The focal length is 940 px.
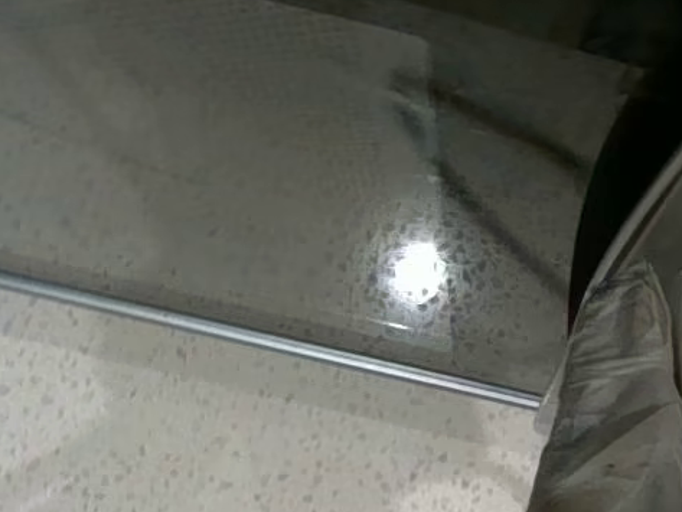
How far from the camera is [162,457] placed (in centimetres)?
36.6

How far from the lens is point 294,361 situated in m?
0.370

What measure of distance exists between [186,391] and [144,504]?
44mm

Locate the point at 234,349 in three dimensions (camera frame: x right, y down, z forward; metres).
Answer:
(-0.039, 0.036, 0.376)

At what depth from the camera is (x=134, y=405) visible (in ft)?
1.229

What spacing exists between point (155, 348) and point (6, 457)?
0.213 ft

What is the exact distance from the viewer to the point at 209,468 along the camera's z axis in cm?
36.2

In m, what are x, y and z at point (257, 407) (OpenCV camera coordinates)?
(-0.030, 0.058, 0.367)

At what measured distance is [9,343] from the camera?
39.1 centimetres

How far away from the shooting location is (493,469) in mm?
343

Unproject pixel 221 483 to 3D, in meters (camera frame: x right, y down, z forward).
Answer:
(-0.043, 0.084, 0.359)

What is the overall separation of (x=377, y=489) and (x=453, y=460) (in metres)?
0.030

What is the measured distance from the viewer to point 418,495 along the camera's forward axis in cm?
34.5

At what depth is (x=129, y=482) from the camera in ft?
1.195

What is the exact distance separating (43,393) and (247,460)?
81 millimetres

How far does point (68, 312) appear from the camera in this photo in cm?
39.2
